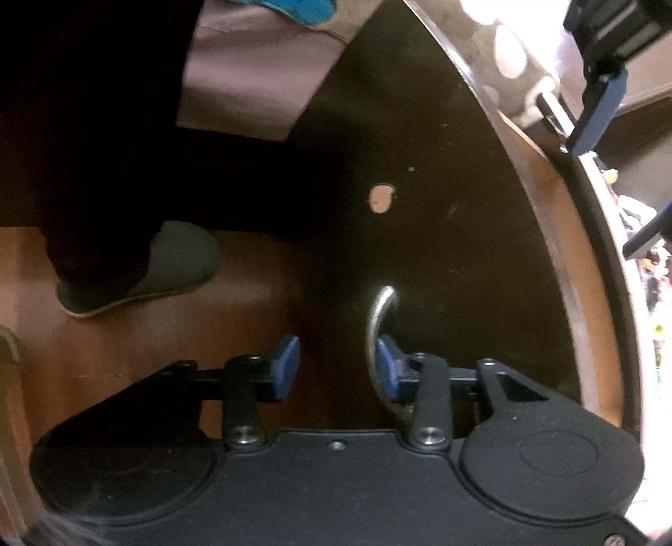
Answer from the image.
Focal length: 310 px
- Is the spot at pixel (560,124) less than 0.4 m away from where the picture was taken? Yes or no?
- Yes.
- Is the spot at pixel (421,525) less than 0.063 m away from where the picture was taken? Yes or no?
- Yes.
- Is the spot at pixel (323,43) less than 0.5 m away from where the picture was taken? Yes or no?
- Yes.
